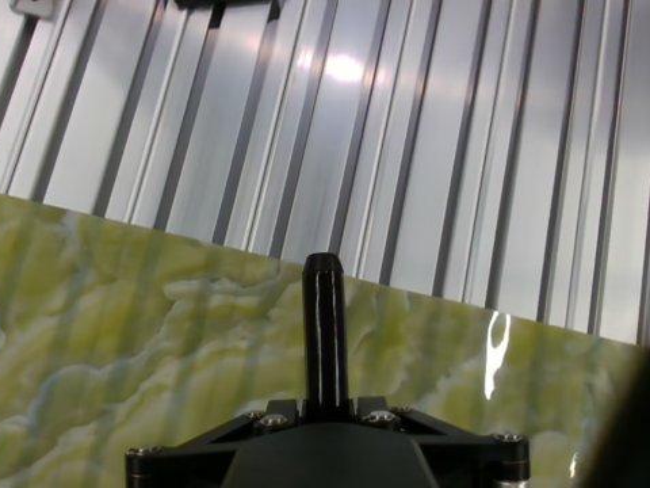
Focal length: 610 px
> Which is nearest the camera out of the point at (451,96) and the point at (197,308)?
the point at (197,308)
> What's the distance from my viewpoint to the point at (83,176)?
416 mm
> Guess how far the point at (381,388) is from the lens.
417 mm
> Find the distance between the point at (209,243) and the point at (451,96).
216 mm
> Along the viewing direction, how far away is the point at (267,121)?
444 mm
